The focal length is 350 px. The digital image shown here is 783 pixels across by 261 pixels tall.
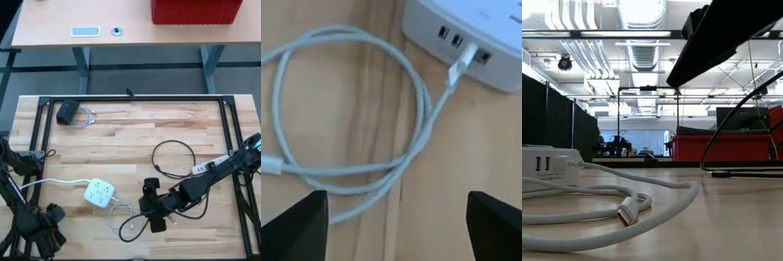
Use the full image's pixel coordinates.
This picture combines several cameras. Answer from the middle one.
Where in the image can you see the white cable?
[278,118]

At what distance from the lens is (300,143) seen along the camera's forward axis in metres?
0.21

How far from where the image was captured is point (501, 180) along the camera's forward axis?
0.22 metres

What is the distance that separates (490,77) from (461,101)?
0.94 inches

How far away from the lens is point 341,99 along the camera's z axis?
22.6 centimetres

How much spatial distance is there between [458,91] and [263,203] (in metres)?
0.14

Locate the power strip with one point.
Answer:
(499,11)

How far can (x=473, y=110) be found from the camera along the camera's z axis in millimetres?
237

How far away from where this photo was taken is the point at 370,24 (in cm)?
25.1

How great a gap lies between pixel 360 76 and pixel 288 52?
0.05m

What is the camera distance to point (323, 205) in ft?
0.30

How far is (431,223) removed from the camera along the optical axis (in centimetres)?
20.5

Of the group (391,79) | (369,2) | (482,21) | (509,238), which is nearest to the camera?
(509,238)

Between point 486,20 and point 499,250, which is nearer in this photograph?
point 499,250

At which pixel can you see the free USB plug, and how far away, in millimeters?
[261,163], 201 millimeters

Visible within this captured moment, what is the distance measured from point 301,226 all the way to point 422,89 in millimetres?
172

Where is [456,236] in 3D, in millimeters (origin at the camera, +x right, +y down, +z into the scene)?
(38, 63, 204)

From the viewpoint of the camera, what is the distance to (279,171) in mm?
201

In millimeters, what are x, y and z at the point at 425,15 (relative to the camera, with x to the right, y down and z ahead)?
(21, -71, 220)

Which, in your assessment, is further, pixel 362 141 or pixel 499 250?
pixel 362 141
